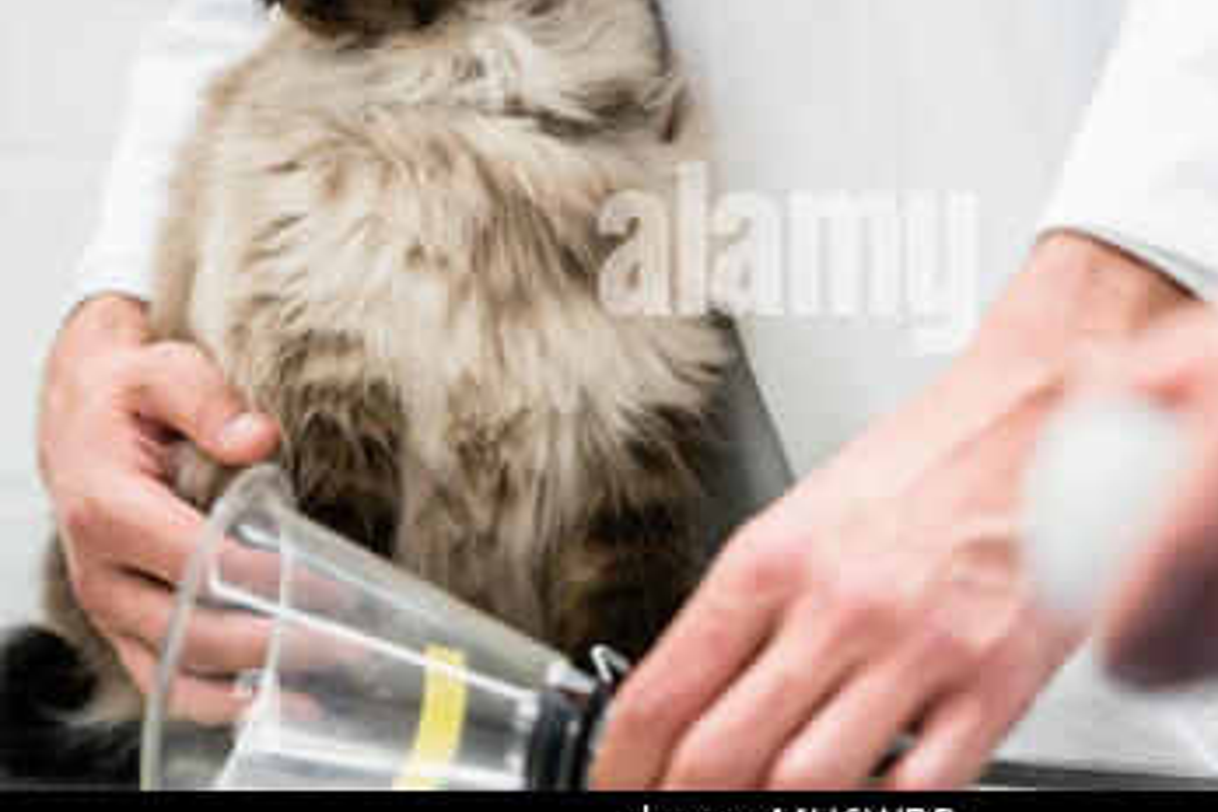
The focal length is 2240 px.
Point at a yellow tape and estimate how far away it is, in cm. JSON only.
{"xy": [435, 722], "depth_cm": 67.1}
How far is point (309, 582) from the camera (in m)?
0.70
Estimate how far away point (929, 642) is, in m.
0.63
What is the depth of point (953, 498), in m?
0.65
